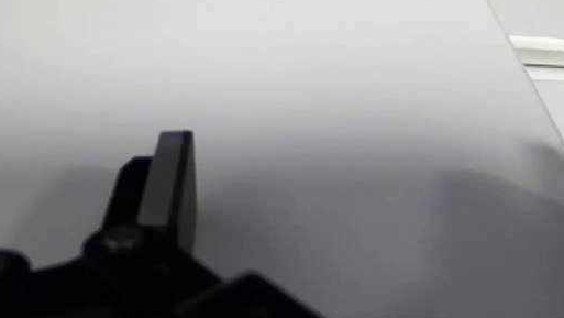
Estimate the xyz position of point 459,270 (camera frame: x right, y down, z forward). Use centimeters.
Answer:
(3.9, 2.4, 17.2)

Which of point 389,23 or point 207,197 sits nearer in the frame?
point 207,197

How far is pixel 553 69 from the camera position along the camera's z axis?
313mm

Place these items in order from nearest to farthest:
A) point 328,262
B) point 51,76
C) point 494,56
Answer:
point 328,262
point 51,76
point 494,56

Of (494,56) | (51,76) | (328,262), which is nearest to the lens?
(328,262)

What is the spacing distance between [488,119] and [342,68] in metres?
0.044

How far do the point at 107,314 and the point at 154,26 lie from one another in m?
0.139

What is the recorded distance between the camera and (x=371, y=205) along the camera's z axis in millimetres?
184

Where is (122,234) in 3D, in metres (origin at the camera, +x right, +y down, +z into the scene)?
(-0.025, 0.011, 0.117)

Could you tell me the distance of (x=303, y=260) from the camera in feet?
0.556

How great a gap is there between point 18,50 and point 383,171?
4.45 inches

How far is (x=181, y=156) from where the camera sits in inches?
6.07

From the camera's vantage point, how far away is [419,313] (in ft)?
0.531

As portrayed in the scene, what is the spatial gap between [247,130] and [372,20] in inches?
2.87

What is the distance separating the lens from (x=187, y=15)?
0.788 ft

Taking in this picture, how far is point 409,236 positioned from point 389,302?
2.0cm

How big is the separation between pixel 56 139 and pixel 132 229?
8.2 cm

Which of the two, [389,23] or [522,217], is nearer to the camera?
[522,217]

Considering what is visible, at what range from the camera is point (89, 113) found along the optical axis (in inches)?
7.89

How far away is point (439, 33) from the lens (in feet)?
0.803

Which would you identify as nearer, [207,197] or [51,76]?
[207,197]

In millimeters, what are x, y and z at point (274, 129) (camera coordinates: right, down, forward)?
(-2, -8, 202)

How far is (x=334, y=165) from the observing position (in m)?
0.194
